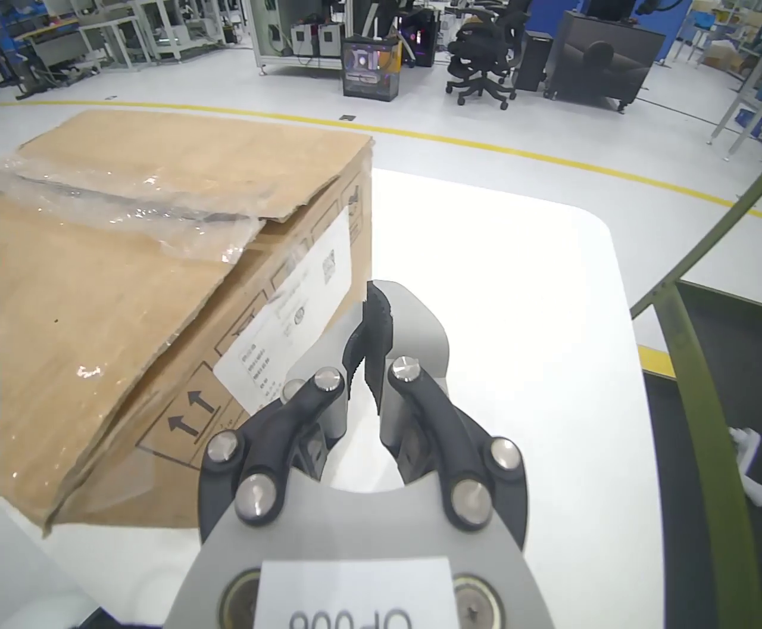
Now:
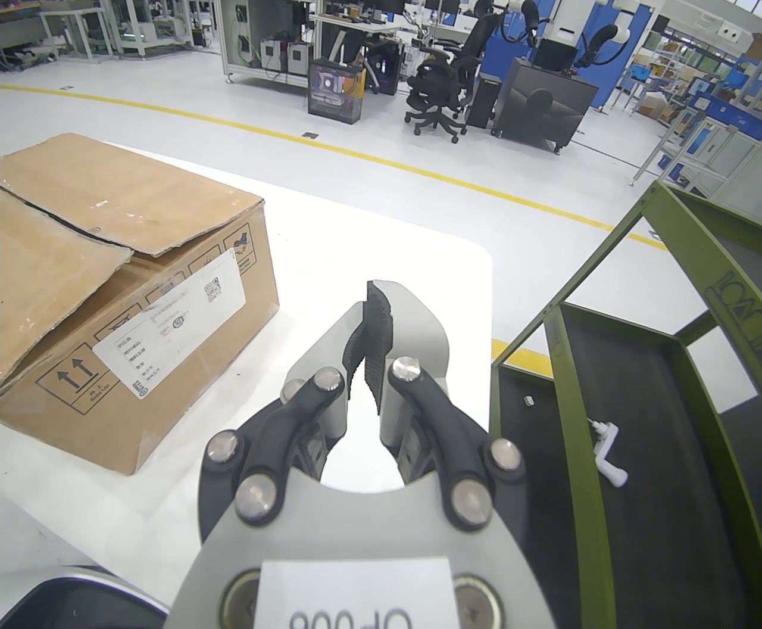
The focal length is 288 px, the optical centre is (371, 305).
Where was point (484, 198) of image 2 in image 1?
[543, 167]
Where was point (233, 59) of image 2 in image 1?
[265, 50]
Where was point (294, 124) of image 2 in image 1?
[331, 108]
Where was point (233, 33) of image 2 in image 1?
[263, 23]
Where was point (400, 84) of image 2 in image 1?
[437, 55]
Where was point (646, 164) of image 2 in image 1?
[725, 120]
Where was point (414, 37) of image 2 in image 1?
[447, 5]
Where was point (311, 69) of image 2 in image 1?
[344, 49]
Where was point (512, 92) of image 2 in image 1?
[566, 47]
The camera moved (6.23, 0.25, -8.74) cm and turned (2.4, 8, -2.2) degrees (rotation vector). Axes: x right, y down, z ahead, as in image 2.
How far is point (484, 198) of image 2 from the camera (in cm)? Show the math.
In image 1: (543, 167)
Lens distortion: too large to triangulate
Depth ≈ 203.7 cm
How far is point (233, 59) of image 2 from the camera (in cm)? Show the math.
In image 1: (265, 50)
Lens distortion: too large to triangulate
Depth ≈ 282.1 cm
